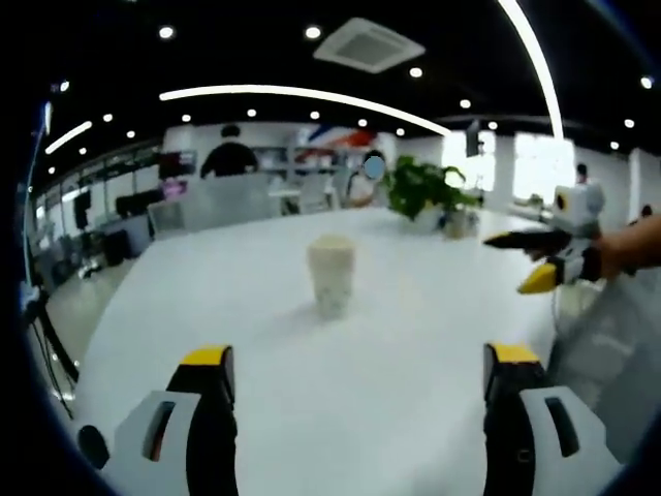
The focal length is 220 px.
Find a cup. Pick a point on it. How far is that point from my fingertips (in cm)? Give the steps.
Where the fingertips would meet: at (348, 339), depth ≈ 12.4 cm
Cup: at (332, 253), depth ≈ 28.7 cm
Forward = object depth - fingertip depth = 28.7 - 12.4 = 16.3 cm
Right of the fingertips ≈ -2.5 cm
Down from the fingertips ≈ -5.1 cm
Straight-line distance = √(forward² + right² + down²) = √(16.3² + (-2.5)² + (-5.1)²) = 17.3 cm
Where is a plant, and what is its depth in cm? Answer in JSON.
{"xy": [416, 186], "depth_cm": 72.5}
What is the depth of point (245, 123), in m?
3.972
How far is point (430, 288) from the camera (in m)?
0.415
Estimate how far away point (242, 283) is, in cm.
42.2
